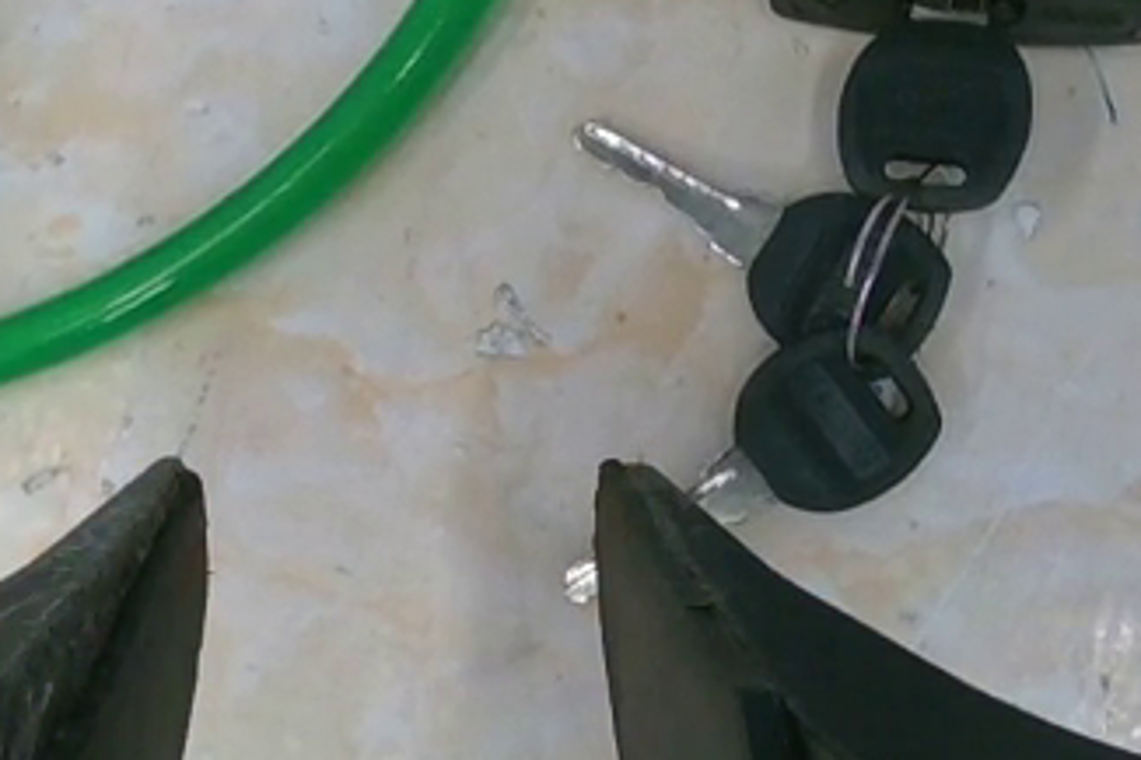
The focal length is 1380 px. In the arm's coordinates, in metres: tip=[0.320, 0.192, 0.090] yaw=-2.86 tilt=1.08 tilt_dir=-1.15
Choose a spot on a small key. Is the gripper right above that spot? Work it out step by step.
Small key: at (939, 99)
Spot straight below the gripper: (530, 514)
Gap right in the image ≈ 0.064 m
Gap up in the image ≈ 0.058 m
Image right, in the arm's axes = (cos(yaw), sin(yaw)) = (cos(-2.86), sin(-2.86)) = (-0.961, -0.278)
Image up, in the arm's axes = (-sin(yaw), cos(yaw)) = (0.278, -0.961)
Move = gap right × image right + gap up × image up = 0.064 × (-0.961, -0.278) + 0.058 × (0.278, -0.961) = (-0.045, -0.074) m
New position = tip + move = (0.320, 0.192) + (-0.045, -0.074) = (0.275, 0.118) m
Length of the move = √((-0.045)² + (-0.074)²) = 0.087 m
Lined up (within 0.02 m)? 0.087 ≥ 0.02, so no
